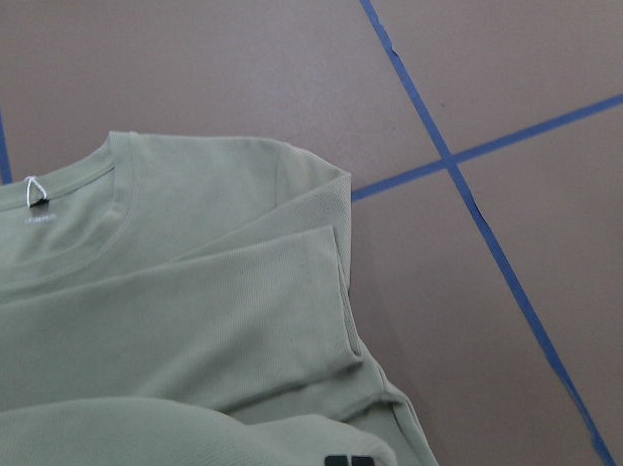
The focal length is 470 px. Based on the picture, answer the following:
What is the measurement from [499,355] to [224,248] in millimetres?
247

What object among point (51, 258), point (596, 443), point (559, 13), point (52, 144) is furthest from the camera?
point (559, 13)

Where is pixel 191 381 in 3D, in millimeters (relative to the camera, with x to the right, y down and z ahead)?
(-97, 120, 375)

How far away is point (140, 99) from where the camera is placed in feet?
1.532

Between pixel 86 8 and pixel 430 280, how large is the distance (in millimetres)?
466

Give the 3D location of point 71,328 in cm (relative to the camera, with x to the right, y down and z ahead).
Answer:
(-20.2, 8.1, 39.1)

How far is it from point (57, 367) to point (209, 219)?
0.173m

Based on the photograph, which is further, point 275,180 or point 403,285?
point 275,180

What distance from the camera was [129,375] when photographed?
377 millimetres

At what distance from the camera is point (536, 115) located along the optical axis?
1.482ft

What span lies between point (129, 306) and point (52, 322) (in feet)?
0.214

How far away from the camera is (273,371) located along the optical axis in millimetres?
376

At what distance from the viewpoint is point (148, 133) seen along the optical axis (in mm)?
454

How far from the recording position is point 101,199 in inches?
16.93

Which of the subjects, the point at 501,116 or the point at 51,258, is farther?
the point at 501,116

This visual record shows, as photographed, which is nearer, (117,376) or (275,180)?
(117,376)

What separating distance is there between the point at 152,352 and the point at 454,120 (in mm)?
347

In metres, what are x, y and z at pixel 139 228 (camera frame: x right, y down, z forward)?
(-0.154, -0.004, 0.418)

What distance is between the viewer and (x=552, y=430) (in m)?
0.358

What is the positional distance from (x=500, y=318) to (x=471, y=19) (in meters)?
0.315

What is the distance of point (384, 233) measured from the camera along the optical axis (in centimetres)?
41.5

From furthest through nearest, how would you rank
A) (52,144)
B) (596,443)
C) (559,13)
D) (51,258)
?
(559,13) > (52,144) > (51,258) > (596,443)

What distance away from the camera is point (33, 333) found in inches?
15.34
